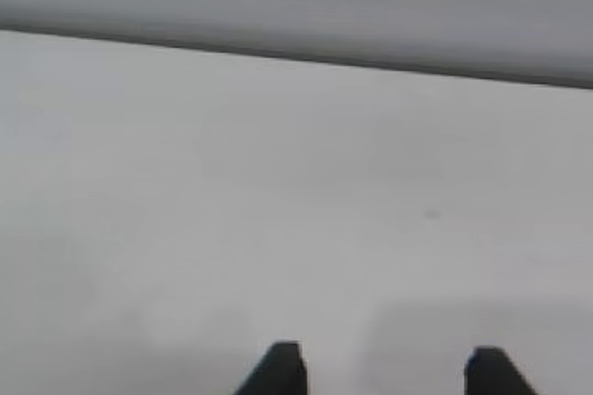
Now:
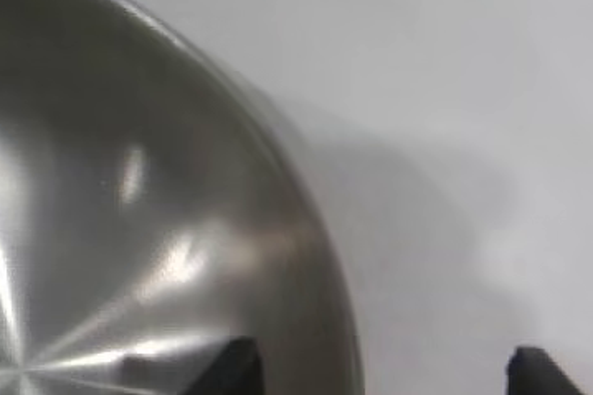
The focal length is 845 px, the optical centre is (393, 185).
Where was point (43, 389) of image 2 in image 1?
out of view
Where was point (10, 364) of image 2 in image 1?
out of view
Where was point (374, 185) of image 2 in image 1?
out of view
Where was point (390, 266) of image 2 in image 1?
out of view
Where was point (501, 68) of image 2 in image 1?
out of view
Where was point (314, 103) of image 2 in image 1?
out of view
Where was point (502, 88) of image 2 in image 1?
out of view
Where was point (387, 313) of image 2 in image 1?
out of view
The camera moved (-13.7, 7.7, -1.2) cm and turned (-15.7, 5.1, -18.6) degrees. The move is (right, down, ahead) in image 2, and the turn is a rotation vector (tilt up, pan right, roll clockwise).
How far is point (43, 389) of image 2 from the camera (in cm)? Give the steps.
Match in image 1: out of view, so can't triangulate
Estimated depth: about 26.2 cm
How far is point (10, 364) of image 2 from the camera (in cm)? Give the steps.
Match in image 1: out of view, so can't triangulate
Estimated depth: about 26.1 cm
